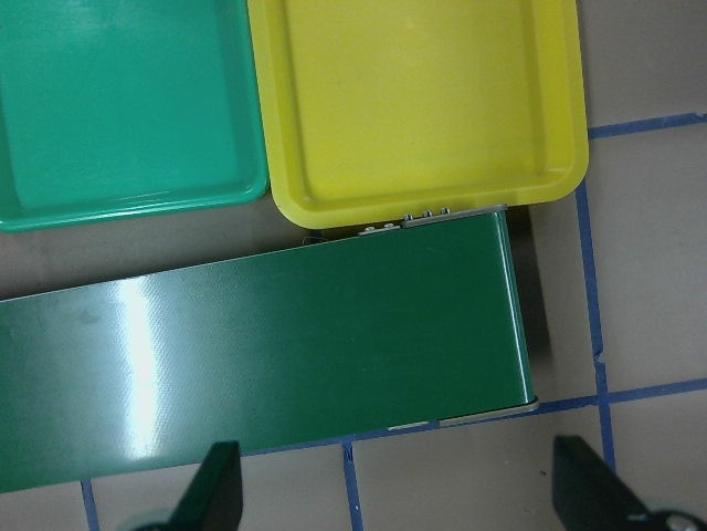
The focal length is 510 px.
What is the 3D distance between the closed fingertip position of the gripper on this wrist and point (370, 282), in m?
0.237

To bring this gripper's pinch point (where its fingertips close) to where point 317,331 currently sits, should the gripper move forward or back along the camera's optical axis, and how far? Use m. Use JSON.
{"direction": "forward", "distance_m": 0.235}

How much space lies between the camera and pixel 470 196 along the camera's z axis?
429 mm

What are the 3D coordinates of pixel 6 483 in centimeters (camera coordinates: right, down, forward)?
(-27.6, 17.2, 40.2)

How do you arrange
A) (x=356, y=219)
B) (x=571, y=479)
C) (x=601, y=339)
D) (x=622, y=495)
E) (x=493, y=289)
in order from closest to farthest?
(x=622, y=495) < (x=571, y=479) < (x=493, y=289) < (x=356, y=219) < (x=601, y=339)

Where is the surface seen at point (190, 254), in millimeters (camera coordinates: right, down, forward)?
(-148, -9, 460)

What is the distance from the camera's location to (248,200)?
0.432 meters

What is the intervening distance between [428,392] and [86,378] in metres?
0.265

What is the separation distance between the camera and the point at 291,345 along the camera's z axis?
0.396 meters

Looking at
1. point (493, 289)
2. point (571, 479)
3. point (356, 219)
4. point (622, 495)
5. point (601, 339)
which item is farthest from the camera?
point (601, 339)

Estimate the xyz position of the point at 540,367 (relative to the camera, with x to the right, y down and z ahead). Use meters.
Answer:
(0.168, 0.093, 0.467)

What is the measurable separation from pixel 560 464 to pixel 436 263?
0.258 meters

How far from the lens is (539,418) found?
1.547 ft

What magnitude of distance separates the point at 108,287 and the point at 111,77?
18.9 cm

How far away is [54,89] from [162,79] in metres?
0.096

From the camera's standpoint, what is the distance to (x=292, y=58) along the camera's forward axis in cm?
44.5

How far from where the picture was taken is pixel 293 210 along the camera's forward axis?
1.398ft

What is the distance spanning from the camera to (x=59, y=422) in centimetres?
40.0

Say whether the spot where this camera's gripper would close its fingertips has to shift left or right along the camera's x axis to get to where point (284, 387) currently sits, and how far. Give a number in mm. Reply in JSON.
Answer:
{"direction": "left", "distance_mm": 67}

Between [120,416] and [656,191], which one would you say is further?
[656,191]

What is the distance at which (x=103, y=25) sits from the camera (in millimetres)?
443

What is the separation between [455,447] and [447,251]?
19.7 cm

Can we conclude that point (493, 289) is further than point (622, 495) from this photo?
Yes

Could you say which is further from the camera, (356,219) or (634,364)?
(634,364)

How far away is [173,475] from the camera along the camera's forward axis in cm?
47.5

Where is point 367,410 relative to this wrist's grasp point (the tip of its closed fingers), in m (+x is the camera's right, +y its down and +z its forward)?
(-0.003, 0.055, 0.238)

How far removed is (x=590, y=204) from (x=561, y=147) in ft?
0.199
